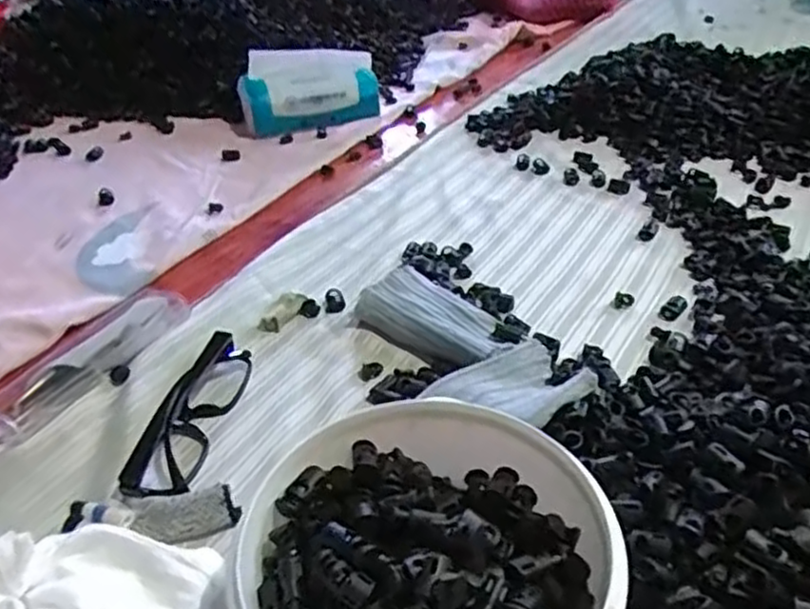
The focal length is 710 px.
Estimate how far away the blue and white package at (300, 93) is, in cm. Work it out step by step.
Endpoints: (237, 92), (379, 89)
Actual size ≈ 17.5 cm
Size in the image = √((379 - 237)² + (92 - 89)²) = 142 px
Distance = focal length × actual size / size in the image = 710 × 17.5 / 142 = 87.5 cm
